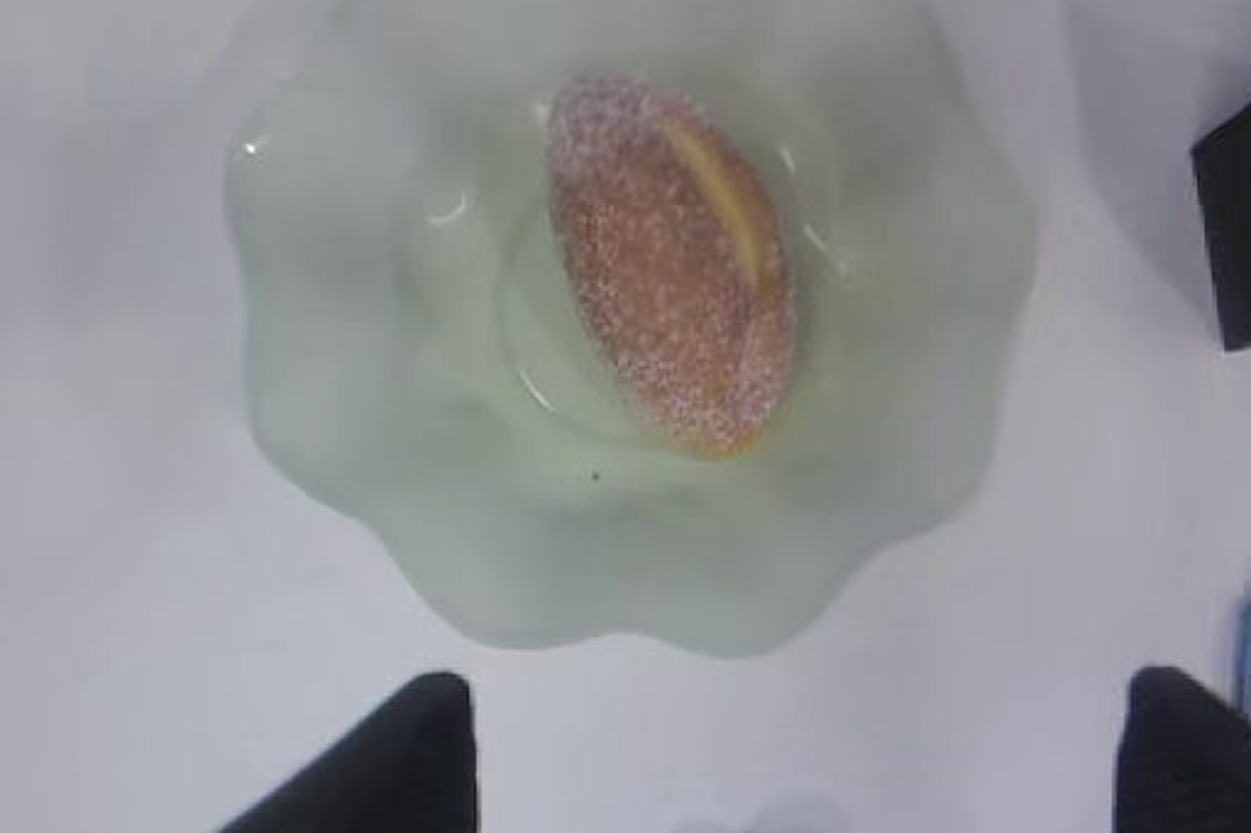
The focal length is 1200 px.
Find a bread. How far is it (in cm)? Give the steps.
Pixel: (663, 216)
Opposite edges: (616, 78), (739, 449)
Size in the image = sqrt((739 - 616)^2 + (449 - 78)^2) = 391 px
Real size ≈ 11.2 cm
Distance = focal length * real size / size in the image = 1200 * 11.2 / 391 = 34.4 cm
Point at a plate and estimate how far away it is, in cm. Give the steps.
Pixel: (428, 387)
Opposite edges: (245, 274), (1032, 274)
Size in the image = 1032 - 245 = 787 px
Real size ≈ 21.3 cm
Distance = focal length * real size / size in the image = 1200 * 21.3 / 787 = 32.5 cm
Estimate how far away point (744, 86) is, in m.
0.370
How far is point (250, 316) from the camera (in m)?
0.318
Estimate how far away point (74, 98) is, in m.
0.365
